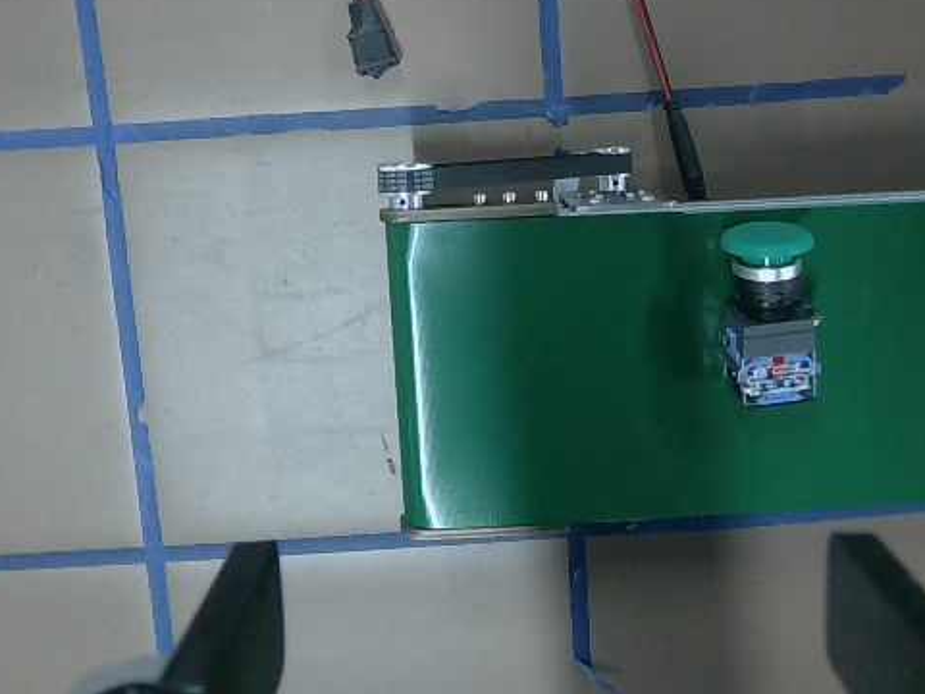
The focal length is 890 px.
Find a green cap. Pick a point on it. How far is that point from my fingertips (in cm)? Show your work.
Where the fingertips would meet: pixel (546, 557), depth: about 16.0 cm
Green cap: pixel (766, 243), depth: about 38.9 cm
Ahead = object depth - fingertip depth = 38.9 - 16.0 = 22.9 cm
Right of the fingertips: about 11.3 cm
Down from the fingertips: about -5.4 cm
Total distance = sqrt(ahead^2 + right^2 + down^2) = sqrt(22.9^2 + 11.3^2 + (-5.4)^2) = 26.1 cm
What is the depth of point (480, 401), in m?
0.421
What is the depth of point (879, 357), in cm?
42.1
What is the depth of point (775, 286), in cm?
39.0
